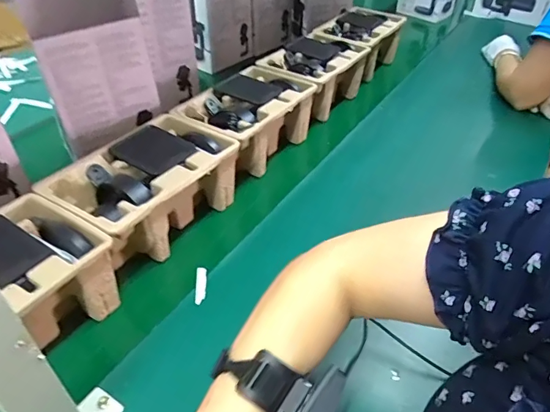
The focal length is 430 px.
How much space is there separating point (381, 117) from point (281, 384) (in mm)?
656

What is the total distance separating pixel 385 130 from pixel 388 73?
12.78 inches

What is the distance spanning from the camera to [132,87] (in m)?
0.686

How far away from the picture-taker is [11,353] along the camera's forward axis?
0.304 m

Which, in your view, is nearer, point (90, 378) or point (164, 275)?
point (90, 378)

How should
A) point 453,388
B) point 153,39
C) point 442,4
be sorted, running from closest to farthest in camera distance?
point 453,388 → point 153,39 → point 442,4

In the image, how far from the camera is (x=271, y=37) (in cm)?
117.4

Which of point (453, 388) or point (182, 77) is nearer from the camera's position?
point (453, 388)

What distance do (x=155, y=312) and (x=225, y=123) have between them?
28.9cm

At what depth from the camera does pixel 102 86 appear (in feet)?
2.160

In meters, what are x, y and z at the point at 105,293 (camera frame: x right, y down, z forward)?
(-0.191, 0.099, 0.505)

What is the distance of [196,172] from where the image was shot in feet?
1.882

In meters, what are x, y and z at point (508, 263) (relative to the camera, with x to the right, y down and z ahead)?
(0.139, 0.034, 0.248)

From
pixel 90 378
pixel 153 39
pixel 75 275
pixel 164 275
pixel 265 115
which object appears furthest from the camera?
pixel 153 39

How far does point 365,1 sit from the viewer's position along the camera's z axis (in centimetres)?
204.0

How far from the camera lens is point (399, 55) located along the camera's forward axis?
1361 mm

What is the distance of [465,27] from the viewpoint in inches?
51.36

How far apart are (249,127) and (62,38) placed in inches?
10.65

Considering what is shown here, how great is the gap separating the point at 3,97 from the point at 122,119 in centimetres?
40.3

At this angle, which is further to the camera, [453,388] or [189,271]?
[189,271]

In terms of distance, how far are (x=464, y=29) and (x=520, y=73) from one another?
54.5 cm

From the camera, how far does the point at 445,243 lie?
28.3cm

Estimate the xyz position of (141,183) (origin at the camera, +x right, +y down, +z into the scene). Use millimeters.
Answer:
(-166, -28, 555)
